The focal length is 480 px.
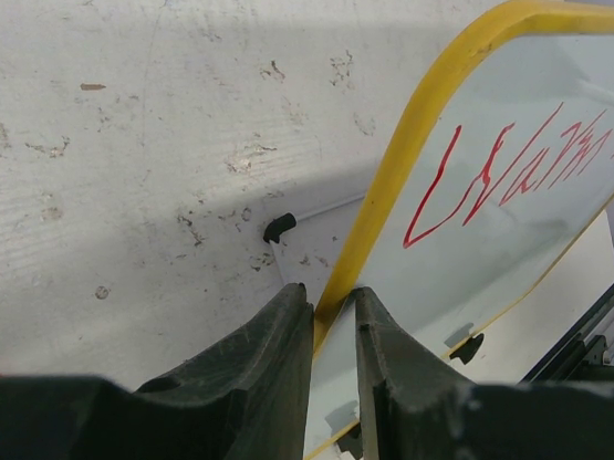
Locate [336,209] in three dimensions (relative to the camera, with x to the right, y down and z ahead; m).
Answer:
(0.023, -0.015, 0.363)

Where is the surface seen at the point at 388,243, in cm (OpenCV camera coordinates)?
(2.5, 0.4, 14.2)

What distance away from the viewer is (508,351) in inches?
19.69

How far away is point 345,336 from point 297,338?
0.063 meters

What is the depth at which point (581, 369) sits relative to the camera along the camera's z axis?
1.943 feet

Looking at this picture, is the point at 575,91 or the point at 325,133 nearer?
the point at 575,91

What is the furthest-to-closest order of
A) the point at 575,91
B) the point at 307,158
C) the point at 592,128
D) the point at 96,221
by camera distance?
the point at 307,158 > the point at 96,221 > the point at 592,128 > the point at 575,91

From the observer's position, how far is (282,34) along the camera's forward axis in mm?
347

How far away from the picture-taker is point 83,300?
0.250 metres

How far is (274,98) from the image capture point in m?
0.336

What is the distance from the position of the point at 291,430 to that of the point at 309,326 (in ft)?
0.115

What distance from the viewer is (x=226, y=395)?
0.210 ft

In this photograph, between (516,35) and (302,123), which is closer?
(516,35)

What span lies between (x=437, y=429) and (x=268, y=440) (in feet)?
0.173

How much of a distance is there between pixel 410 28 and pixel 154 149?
0.286 m

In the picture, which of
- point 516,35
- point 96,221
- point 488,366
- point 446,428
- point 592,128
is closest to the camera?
point 446,428

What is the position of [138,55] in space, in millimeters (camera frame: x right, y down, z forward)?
(-94, -98, 280)

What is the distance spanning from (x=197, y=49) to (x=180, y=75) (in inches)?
0.89

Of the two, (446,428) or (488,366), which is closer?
(446,428)

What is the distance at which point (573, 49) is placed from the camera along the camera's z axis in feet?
0.428

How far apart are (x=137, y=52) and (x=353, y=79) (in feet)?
0.567

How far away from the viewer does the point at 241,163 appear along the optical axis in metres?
0.315

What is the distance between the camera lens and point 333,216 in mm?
360
